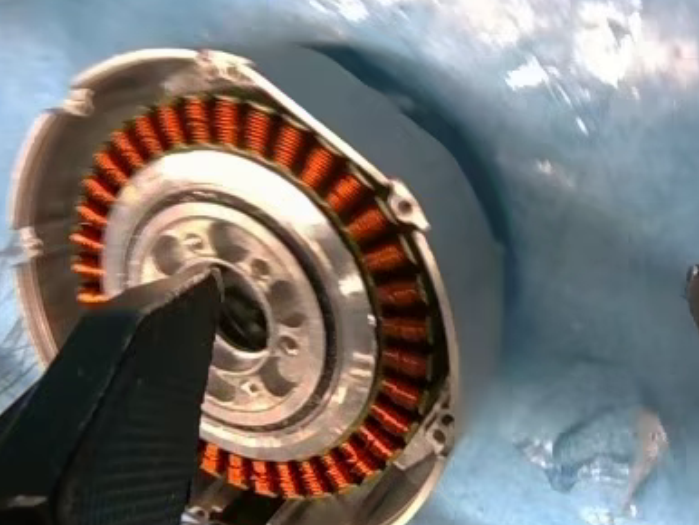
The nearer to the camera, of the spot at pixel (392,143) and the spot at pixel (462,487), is the spot at pixel (392,143).
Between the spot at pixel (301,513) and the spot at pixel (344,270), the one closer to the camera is the spot at pixel (344,270).
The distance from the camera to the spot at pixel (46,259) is 0.144 metres.
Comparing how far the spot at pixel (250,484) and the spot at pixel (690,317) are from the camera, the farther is the spot at pixel (250,484).
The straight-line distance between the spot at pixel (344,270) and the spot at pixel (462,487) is 0.066 metres.
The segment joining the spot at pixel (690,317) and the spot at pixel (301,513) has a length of 0.081 metres.
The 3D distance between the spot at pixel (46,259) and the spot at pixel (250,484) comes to 0.060 metres.
